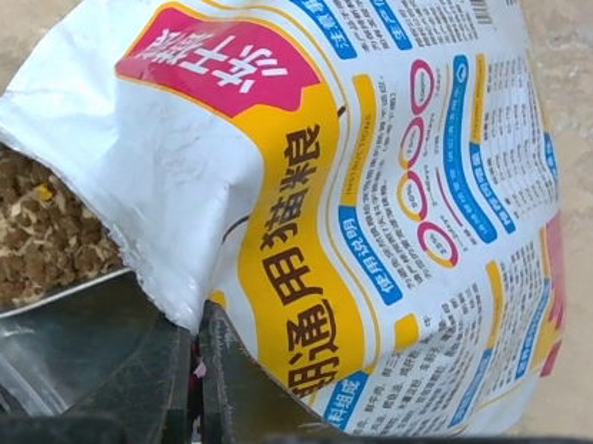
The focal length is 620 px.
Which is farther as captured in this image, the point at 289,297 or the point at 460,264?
the point at 460,264

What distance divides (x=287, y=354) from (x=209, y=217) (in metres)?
0.05

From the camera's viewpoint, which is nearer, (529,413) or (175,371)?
(175,371)

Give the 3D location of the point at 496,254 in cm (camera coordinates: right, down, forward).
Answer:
(6.9, 1.2, 23.0)

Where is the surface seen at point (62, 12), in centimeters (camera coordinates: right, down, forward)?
(-16.0, -14.4, 40.8)

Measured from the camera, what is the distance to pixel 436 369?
214 millimetres

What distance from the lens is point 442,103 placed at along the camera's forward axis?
0.22 metres

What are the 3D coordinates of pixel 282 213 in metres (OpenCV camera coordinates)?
(-0.004, -0.002, 0.166)

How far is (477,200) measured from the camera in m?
0.23

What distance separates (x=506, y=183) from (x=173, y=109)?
13.9 cm

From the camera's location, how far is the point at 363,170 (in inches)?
7.49

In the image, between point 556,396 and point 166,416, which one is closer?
point 166,416

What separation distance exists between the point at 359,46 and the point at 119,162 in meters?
0.08

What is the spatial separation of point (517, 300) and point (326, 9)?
0.13 m

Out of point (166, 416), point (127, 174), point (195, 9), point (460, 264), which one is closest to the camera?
point (166, 416)

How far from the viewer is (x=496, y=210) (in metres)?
0.24

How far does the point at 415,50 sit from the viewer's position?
0.667ft

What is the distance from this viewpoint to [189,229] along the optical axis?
13.6cm

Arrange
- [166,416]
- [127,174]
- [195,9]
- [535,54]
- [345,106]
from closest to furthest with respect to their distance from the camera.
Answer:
[166,416] < [127,174] < [345,106] < [195,9] < [535,54]

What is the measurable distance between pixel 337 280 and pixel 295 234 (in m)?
0.02

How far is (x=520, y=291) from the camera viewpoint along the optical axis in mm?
240

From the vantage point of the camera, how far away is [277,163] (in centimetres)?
15.6

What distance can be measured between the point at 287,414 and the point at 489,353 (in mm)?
169
